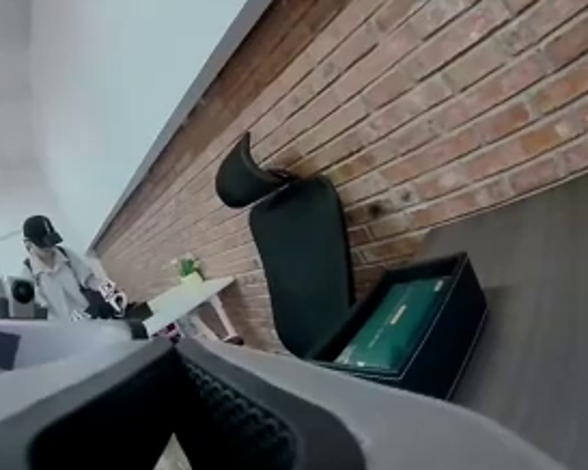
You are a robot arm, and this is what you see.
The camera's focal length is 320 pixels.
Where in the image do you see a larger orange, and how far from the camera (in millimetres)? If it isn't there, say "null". null
Say how far the surface at <194, 85> is from the surface at <102, 188>. Around 1279mm.
